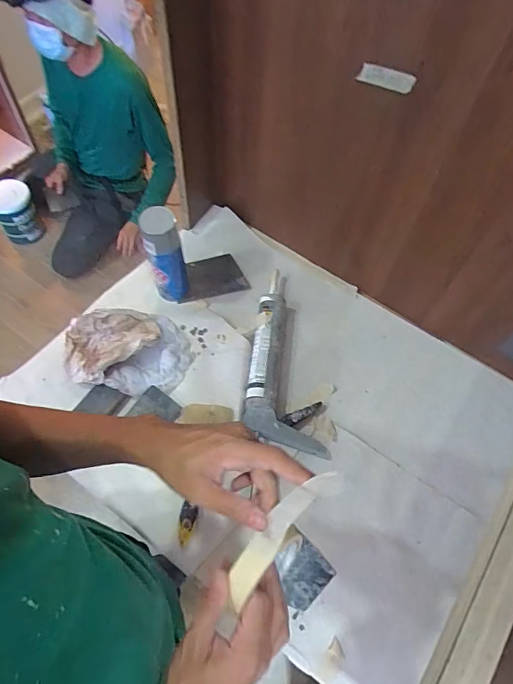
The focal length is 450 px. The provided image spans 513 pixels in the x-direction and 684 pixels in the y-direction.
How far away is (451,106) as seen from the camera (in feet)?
2.05

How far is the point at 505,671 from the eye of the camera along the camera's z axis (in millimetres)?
474

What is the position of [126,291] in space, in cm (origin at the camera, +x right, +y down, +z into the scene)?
(-27.6, -10.9, 96.8)

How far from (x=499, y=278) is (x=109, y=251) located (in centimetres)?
173.5

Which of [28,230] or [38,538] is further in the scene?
[28,230]

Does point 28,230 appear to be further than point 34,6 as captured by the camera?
Yes

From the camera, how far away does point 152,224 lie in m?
0.80

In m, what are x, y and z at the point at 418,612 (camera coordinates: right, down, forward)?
(0.240, 0.400, 0.671)

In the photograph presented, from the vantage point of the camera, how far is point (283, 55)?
0.88 meters

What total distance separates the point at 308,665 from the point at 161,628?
0.984ft

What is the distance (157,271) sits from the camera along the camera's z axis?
34.19 inches

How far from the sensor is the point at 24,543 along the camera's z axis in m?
0.32

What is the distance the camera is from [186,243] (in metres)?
1.04

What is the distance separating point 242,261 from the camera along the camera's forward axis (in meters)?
1.00

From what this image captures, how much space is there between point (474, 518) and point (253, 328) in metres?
0.50

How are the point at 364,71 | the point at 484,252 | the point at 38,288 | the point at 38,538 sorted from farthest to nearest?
the point at 38,288, the point at 484,252, the point at 364,71, the point at 38,538

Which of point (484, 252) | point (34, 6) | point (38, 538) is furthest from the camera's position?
point (34, 6)

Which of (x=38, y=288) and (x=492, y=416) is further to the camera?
(x=38, y=288)

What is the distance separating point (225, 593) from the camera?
0.41 m

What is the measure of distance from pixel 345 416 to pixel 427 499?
193mm

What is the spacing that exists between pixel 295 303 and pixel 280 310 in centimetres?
8.4

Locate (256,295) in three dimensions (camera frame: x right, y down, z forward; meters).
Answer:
(-0.001, -0.100, 0.967)

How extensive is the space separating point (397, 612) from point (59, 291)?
1.96 meters
